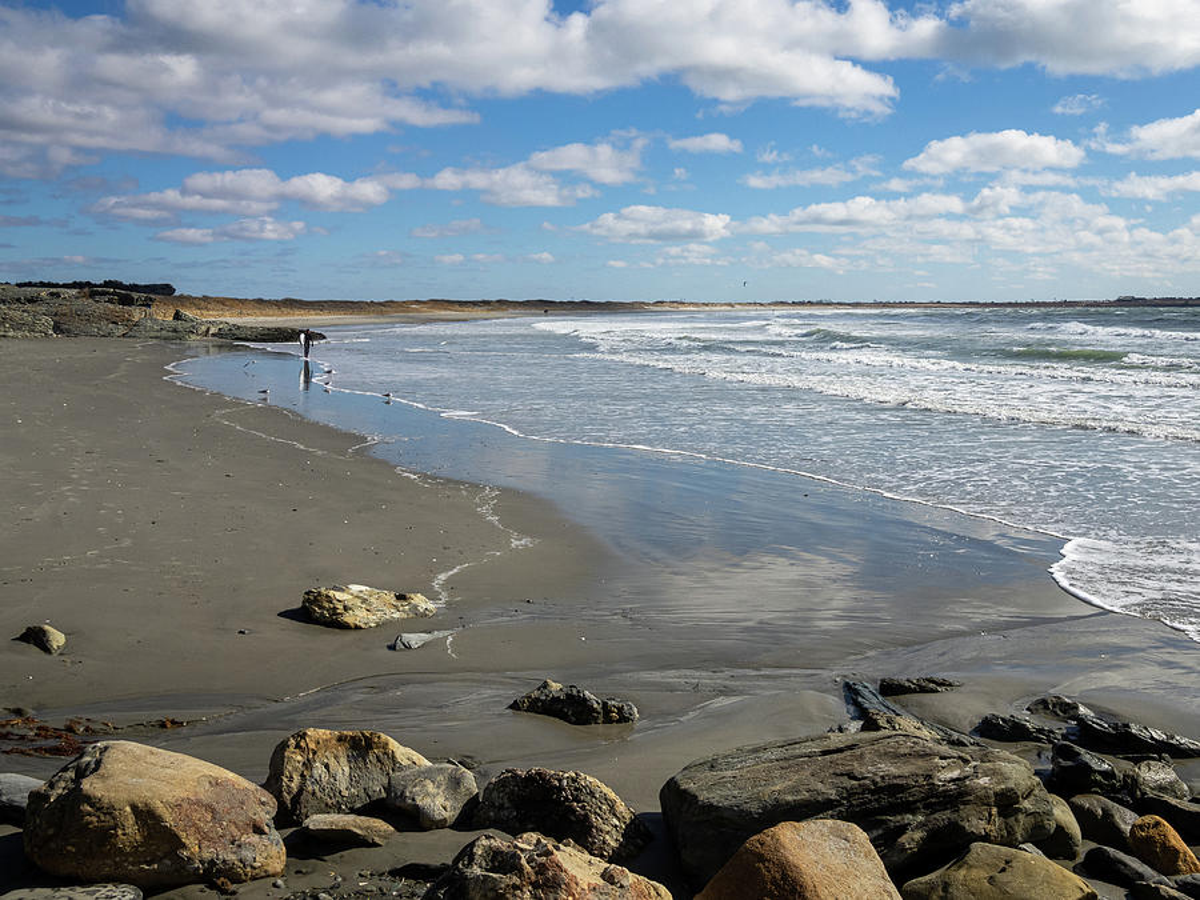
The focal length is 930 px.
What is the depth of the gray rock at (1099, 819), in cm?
369.7
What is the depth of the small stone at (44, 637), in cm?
524.6
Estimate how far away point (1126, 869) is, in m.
3.383
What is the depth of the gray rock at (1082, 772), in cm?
401.6
